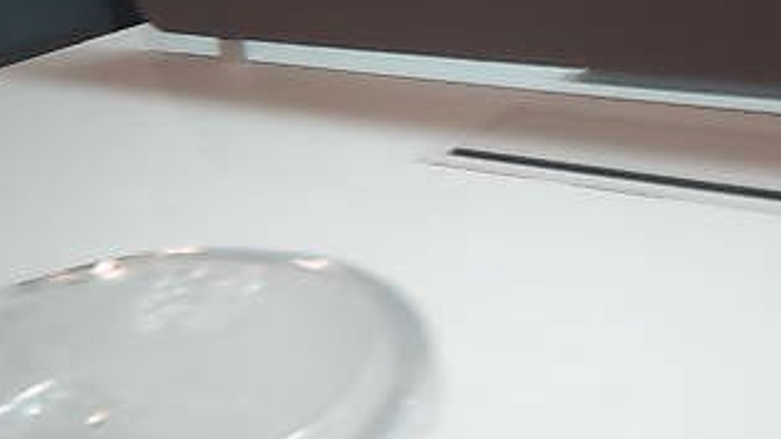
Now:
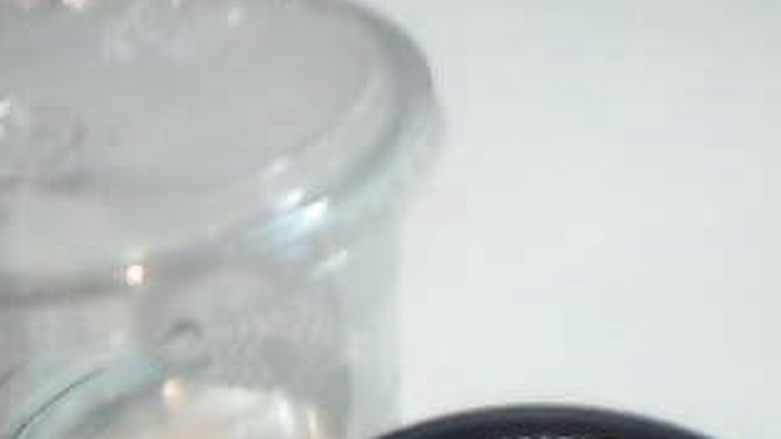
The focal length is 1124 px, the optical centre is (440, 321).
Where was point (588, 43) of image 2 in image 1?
[587, 266]
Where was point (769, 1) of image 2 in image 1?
[758, 222]
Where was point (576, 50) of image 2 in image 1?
[575, 273]
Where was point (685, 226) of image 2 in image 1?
out of view
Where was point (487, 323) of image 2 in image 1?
out of view
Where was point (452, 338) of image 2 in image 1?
out of view
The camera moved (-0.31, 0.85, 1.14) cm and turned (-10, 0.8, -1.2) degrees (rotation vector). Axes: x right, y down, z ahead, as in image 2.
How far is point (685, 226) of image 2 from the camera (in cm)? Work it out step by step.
Match in image 1: out of view, so can't triangulate
Estimated depth ≈ 38.6 cm
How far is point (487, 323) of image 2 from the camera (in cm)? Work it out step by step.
Match in image 1: out of view, so can't triangulate
Estimated depth ≈ 35.0 cm
